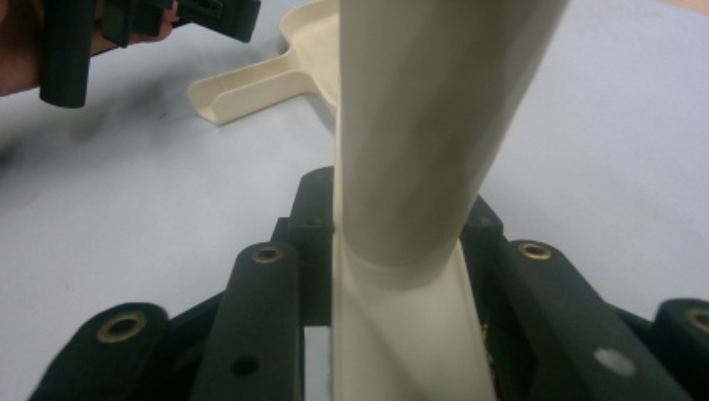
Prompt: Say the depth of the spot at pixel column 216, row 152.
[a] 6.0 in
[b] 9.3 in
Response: b

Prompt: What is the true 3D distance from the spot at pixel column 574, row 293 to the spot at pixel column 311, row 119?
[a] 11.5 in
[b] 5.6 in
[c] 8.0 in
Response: c

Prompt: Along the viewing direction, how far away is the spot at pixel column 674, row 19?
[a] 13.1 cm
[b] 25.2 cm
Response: b

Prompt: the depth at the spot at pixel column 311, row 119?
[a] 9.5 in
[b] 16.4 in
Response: a

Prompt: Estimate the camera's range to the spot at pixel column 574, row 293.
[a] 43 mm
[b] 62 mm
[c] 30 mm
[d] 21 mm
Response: b

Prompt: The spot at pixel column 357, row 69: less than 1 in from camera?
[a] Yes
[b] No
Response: b

